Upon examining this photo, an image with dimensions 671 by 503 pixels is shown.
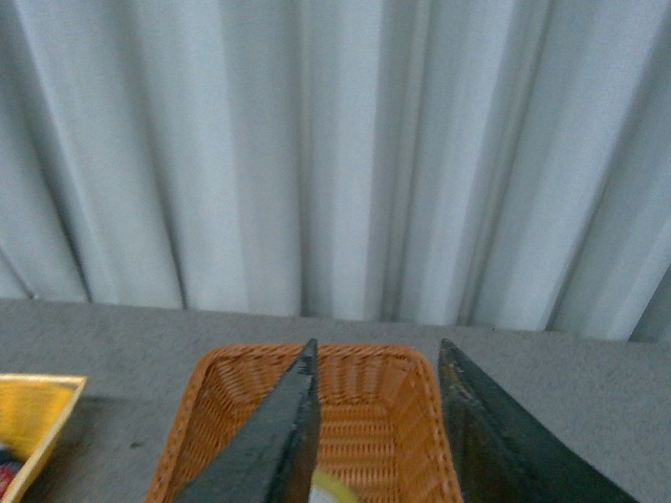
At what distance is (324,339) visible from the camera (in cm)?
55.8

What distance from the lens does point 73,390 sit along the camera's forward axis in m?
0.409

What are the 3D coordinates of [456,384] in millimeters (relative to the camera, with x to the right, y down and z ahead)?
(24, 26, 84)

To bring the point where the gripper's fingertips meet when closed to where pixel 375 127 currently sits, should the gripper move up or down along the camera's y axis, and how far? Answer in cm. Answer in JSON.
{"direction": "up", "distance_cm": 16.0}

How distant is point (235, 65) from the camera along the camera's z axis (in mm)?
414

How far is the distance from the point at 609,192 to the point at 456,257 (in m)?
0.201

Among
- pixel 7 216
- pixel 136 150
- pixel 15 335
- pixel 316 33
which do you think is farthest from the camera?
pixel 15 335

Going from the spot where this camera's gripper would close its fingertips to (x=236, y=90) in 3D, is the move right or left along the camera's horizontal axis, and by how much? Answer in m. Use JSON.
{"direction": "left", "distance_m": 0.110}

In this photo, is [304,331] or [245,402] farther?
[304,331]

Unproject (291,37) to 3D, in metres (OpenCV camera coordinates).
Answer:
(-0.045, -0.226, 0.427)

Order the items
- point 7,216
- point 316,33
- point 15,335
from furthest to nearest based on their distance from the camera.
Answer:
1. point 15,335
2. point 7,216
3. point 316,33

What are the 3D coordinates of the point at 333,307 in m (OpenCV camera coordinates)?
(-0.003, 0.073, 0.599)

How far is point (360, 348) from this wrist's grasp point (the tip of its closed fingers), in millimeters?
351

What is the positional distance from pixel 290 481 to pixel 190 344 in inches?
20.45

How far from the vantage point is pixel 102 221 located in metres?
0.514

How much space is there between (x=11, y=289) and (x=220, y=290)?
31.0 cm

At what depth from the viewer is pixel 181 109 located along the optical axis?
0.465 meters

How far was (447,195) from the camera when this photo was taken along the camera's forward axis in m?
0.496

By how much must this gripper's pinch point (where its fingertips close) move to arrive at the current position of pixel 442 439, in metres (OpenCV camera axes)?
(0.083, 0.134, 0.254)

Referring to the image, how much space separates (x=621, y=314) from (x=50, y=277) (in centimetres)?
78.1

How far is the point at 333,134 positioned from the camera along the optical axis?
0.467 meters

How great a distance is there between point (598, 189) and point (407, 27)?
10.93 inches

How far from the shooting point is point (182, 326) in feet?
1.889

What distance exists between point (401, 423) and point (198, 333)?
296 mm

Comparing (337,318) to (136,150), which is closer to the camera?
(136,150)

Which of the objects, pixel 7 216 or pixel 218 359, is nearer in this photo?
pixel 218 359

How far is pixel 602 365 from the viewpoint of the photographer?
52.4 centimetres
